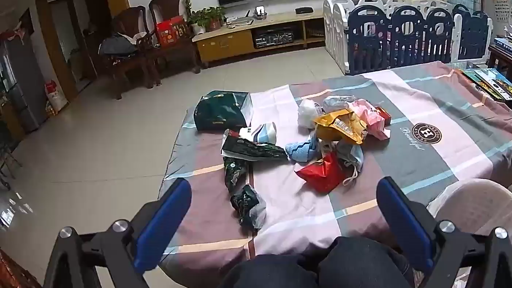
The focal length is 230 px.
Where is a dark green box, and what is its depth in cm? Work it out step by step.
Position in the image: (222, 110)
Edges: (222, 90), (222, 130)
Span in pixels = 130 - 90 = 40 px
Real span ~ 11.0 cm
Distance = focal length * real span / span in pixels = 230 * 11.0 / 40 = 63.2 cm
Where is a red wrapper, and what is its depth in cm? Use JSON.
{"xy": [321, 171], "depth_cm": 39.6}
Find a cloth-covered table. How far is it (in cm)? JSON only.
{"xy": [457, 114], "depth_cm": 50.3}
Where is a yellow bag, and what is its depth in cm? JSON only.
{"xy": [338, 124], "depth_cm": 39.9}
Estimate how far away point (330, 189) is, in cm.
40.4
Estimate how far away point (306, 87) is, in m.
0.757
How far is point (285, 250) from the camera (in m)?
0.316
